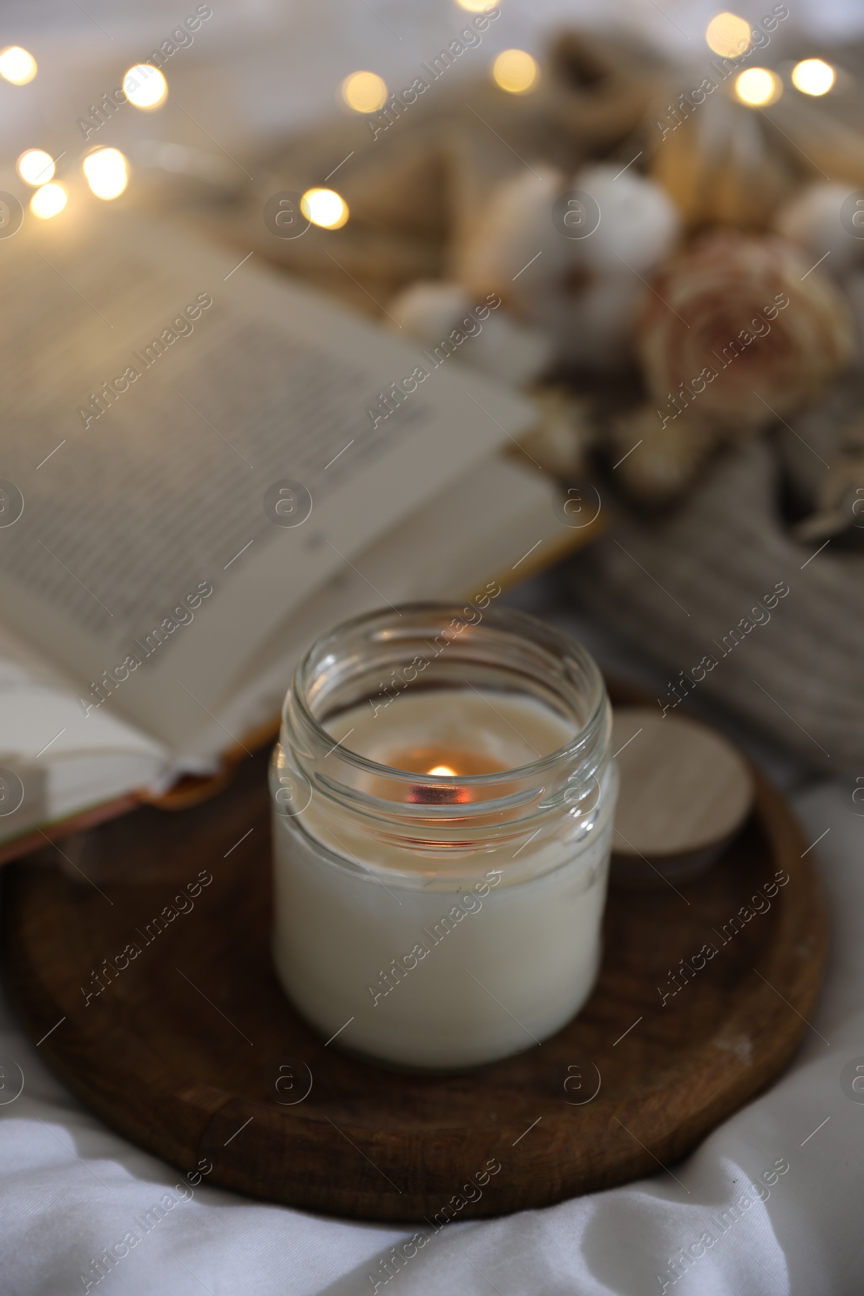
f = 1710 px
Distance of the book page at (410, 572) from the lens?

~44.8 cm

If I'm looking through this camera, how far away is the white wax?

~33.5 cm

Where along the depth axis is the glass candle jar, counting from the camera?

~33.4 cm

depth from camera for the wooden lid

~42.1 cm

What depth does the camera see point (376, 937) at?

~34.4 cm

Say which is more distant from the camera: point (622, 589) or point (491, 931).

point (622, 589)

